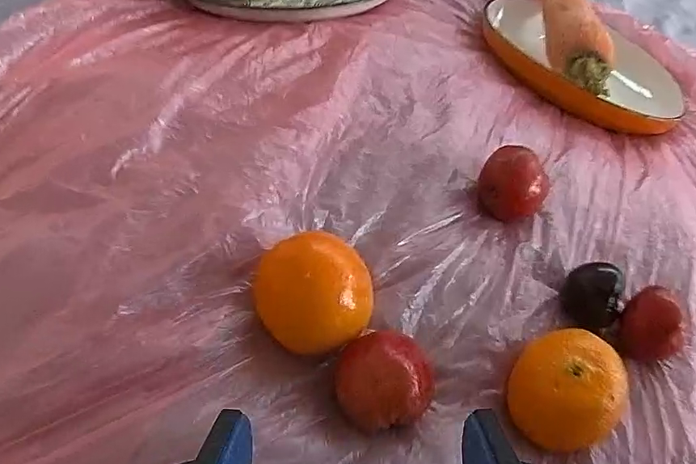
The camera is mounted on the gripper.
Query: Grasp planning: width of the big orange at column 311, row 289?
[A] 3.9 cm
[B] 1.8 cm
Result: [A] 3.9 cm
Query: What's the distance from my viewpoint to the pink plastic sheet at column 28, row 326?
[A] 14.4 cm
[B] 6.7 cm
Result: [A] 14.4 cm
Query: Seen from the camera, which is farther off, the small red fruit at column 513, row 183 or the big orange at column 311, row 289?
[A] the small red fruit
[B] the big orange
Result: [A] the small red fruit
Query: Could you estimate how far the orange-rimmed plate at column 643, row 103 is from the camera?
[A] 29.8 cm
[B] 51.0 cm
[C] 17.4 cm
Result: [A] 29.8 cm
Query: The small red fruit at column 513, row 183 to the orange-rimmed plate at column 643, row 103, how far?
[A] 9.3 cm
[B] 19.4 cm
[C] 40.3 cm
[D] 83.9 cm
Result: [B] 19.4 cm
